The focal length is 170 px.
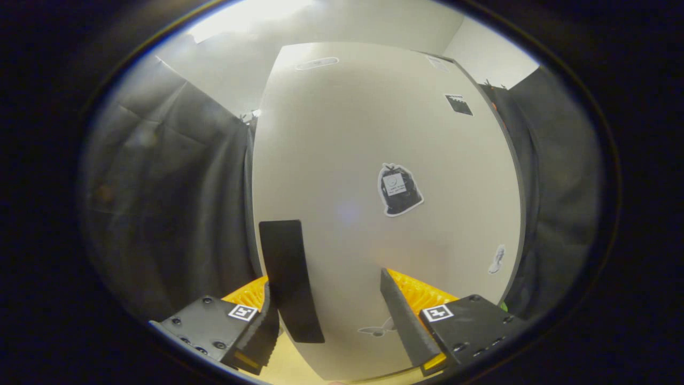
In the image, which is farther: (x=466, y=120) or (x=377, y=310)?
(x=466, y=120)

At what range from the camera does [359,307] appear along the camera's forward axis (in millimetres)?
146

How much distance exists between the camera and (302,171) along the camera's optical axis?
16.7cm

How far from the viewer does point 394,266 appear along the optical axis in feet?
0.507

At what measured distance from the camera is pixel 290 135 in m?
0.173

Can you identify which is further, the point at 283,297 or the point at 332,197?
the point at 332,197

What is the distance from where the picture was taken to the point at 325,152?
171mm

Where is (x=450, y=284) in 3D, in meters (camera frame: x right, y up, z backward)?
(0.119, -0.111, -0.152)

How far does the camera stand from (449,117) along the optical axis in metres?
0.189

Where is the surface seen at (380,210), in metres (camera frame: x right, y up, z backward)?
(0.032, -0.013, -0.164)

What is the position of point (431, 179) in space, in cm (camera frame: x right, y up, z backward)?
(9.1, 2.5, -17.1)

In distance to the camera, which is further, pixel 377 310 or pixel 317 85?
pixel 317 85

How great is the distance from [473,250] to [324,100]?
276mm

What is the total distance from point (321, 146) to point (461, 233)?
0.189 meters

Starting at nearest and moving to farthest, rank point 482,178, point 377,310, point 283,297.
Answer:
point 283,297 → point 377,310 → point 482,178

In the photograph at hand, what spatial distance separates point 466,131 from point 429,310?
25.0 centimetres

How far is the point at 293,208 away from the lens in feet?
0.528

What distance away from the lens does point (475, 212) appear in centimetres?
16.7

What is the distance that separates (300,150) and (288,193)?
5.2cm

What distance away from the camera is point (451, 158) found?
0.177 meters

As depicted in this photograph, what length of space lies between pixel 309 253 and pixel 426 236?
117 mm

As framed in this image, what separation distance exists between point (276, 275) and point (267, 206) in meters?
0.078

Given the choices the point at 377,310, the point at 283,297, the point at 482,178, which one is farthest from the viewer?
the point at 482,178
